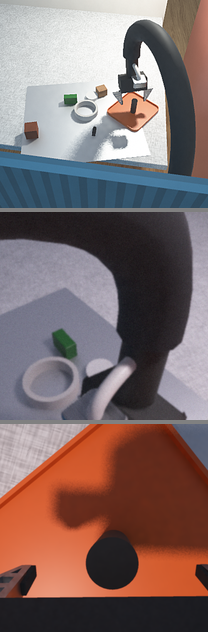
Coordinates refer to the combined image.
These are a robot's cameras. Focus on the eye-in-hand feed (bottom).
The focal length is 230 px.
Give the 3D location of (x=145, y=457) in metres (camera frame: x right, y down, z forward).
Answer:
(0.028, -0.048, 0.157)

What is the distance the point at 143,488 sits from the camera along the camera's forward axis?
0.517ft

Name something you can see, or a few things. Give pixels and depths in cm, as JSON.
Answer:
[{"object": "tray", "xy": [105, 496], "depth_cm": 15.9}, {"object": "cylinder", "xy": [112, 561], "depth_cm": 9.8}]

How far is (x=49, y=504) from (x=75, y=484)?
0.075 feet

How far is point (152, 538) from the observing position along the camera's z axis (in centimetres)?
15.9

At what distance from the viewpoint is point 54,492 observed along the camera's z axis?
0.161m

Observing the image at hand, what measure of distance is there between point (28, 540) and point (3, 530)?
0.019 meters

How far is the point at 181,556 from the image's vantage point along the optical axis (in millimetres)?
158

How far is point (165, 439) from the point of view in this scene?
15.6cm

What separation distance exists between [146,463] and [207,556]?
75mm

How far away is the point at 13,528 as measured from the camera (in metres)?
0.163

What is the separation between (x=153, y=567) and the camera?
16.0cm

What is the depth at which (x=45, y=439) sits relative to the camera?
164 mm

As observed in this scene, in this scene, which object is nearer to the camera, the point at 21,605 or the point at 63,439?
the point at 21,605

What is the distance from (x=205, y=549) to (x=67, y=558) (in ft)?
0.311

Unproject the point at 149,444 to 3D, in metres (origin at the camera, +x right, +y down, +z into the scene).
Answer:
(0.031, -0.057, 0.156)

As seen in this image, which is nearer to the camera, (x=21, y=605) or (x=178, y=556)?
(x=21, y=605)
